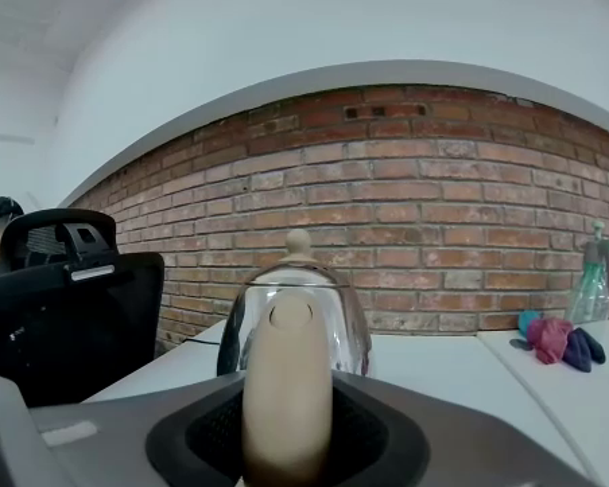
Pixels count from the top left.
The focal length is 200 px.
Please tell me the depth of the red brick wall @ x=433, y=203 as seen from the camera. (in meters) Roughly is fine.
Looks like 0.49 m.

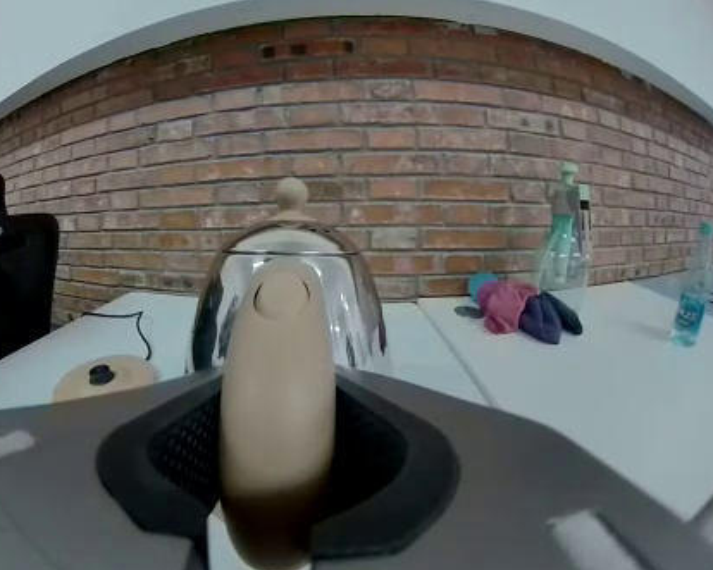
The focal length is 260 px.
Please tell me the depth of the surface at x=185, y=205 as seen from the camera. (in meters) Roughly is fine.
Looks like 0.55 m.

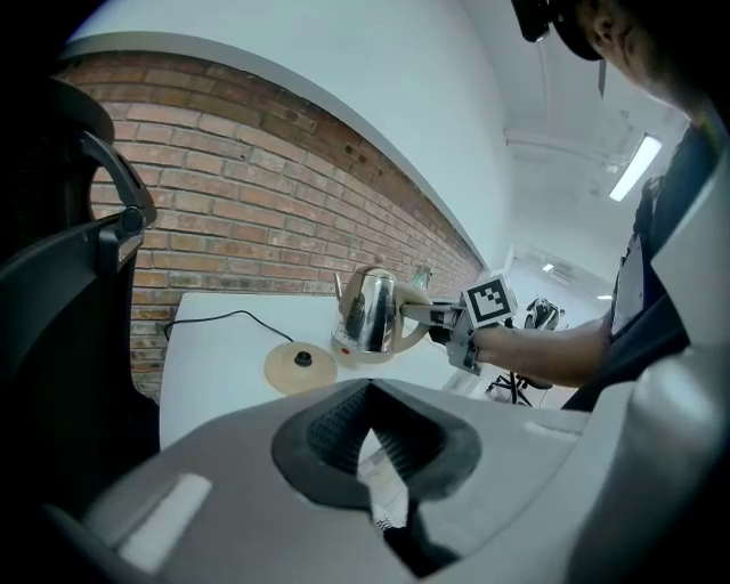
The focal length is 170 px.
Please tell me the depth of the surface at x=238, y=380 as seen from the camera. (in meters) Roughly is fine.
Looks like 0.26 m.

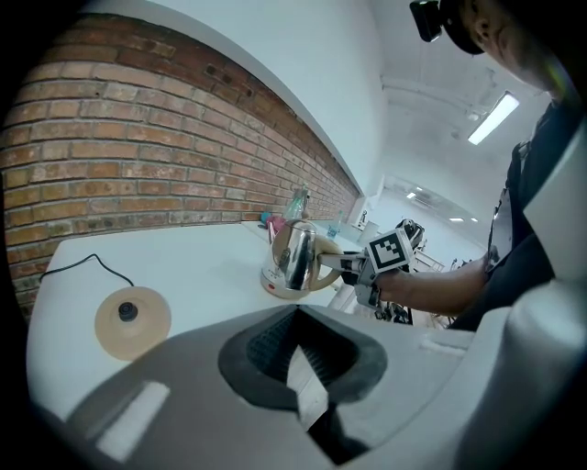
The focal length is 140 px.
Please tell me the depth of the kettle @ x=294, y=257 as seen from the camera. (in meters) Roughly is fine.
Looks like 0.34 m.

